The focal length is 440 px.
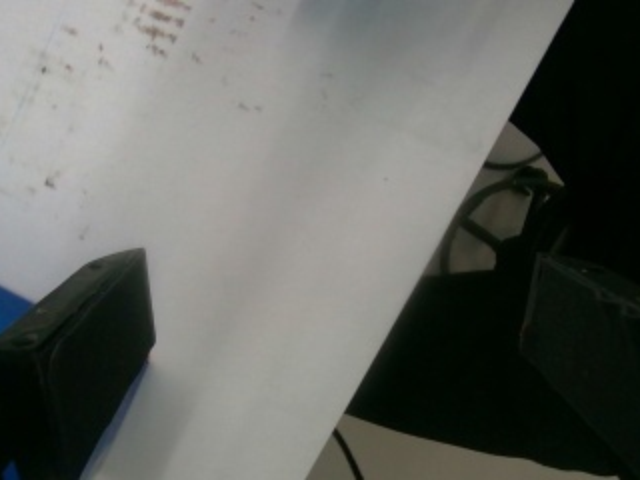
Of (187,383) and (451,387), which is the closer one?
(187,383)

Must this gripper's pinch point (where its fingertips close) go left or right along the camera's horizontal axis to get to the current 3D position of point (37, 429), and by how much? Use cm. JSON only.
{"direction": "left", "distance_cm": 4.5}

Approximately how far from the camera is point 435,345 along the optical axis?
0.430 m

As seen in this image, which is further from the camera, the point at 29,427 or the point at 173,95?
the point at 173,95

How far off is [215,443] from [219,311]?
0.326 feet

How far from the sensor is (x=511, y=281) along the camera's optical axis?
45.4cm

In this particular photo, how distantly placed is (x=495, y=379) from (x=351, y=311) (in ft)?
0.621

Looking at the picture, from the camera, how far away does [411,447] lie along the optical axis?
3.201 feet

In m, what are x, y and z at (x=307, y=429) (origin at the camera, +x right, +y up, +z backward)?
(-0.010, -0.138, -0.316)

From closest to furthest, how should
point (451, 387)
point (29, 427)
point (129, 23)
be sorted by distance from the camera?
point (29, 427), point (129, 23), point (451, 387)

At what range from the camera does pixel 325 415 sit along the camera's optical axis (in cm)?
31.6

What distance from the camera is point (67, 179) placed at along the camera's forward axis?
28.9 centimetres

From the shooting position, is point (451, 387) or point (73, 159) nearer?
point (73, 159)

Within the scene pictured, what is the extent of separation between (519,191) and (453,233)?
7.34 inches

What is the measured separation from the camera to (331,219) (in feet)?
0.997

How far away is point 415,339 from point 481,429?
0.104m

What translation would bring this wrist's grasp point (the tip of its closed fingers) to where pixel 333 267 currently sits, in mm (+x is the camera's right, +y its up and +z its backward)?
(6, -11, -193)

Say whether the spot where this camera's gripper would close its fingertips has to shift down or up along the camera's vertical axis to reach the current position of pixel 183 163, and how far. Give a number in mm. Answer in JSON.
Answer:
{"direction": "up", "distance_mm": 61}

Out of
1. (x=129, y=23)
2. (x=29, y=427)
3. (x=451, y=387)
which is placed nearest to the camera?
(x=29, y=427)

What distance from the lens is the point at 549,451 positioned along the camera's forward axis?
16.45 inches

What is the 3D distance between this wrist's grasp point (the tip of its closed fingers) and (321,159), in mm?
196

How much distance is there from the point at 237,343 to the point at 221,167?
125 millimetres

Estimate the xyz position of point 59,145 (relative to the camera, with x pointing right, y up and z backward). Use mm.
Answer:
(-180, 66, -287)

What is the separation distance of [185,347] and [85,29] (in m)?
0.229

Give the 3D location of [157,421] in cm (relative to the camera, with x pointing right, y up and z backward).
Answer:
(-12.0, -13.3, -31.0)

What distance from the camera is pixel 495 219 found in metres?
0.926

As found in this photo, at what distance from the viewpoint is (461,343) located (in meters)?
0.424
